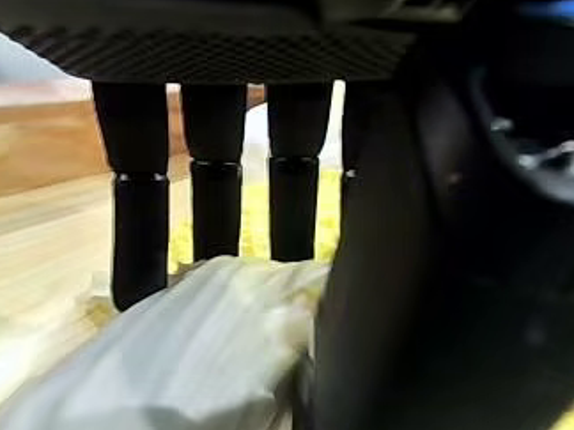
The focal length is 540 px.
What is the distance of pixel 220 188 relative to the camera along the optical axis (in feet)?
0.497

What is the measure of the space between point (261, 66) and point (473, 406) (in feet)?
0.155

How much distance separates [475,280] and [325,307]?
0.021m

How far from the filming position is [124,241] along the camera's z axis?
0.140 m

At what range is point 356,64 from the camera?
0.067 meters

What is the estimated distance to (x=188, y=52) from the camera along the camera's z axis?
0.222 ft

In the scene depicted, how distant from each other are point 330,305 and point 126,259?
9.1cm

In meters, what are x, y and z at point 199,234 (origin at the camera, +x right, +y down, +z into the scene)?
(-0.025, 0.005, 0.151)

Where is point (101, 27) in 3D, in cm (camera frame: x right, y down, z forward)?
(-2.1, -2.1, 6.1)

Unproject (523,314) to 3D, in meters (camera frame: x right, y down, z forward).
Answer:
(0.021, 0.009, 0.048)

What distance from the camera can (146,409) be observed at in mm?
97

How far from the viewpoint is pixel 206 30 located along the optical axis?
6.0 cm

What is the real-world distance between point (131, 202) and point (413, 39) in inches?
3.86

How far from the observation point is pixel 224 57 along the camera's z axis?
0.224 ft

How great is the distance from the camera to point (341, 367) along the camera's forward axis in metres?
0.060

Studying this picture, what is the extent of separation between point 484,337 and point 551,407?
1.4 cm

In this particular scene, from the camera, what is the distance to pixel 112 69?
76mm
